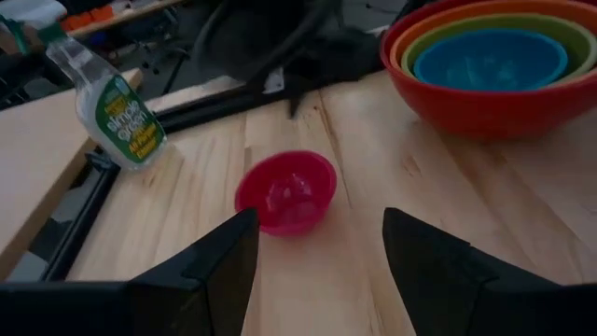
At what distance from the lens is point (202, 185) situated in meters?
0.46

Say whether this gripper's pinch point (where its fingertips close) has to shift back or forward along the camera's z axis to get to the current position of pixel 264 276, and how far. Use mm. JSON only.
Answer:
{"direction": "forward", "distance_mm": 210}

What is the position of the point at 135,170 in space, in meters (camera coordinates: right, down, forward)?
(-0.289, -0.001, 0.525)

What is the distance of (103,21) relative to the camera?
7.513 ft

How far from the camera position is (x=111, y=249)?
411mm

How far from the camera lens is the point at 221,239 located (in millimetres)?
79

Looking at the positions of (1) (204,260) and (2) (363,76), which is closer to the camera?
(1) (204,260)

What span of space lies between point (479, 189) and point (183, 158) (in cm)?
44.3

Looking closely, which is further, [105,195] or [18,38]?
[105,195]

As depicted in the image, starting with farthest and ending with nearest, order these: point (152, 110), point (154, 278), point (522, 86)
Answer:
1. point (152, 110)
2. point (522, 86)
3. point (154, 278)

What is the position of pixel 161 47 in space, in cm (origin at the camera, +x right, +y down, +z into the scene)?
(-153.0, -136.2, 329.9)

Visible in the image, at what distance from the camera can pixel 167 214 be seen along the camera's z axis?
432mm

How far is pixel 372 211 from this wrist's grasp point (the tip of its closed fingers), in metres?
0.24

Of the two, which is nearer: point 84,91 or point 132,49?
point 84,91

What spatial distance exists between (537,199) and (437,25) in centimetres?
26.1

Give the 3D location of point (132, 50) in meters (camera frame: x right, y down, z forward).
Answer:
(-1.860, -1.329, 3.314)

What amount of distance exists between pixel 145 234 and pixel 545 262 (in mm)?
450

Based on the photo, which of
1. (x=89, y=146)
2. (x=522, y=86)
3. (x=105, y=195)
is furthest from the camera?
(x=89, y=146)

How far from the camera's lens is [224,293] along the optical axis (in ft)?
0.23

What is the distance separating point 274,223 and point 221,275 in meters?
0.29

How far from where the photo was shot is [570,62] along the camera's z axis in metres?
0.32

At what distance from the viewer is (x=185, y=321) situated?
0.171ft

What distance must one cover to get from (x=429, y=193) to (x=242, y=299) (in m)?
0.30

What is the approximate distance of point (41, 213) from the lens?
0.47 meters

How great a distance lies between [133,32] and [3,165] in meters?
3.18

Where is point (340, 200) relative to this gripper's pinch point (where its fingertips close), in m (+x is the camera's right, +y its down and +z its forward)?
(0.038, 0.016, 0.254)

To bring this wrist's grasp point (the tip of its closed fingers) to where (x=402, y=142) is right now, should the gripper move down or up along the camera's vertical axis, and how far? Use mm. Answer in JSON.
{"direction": "up", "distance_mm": 57}
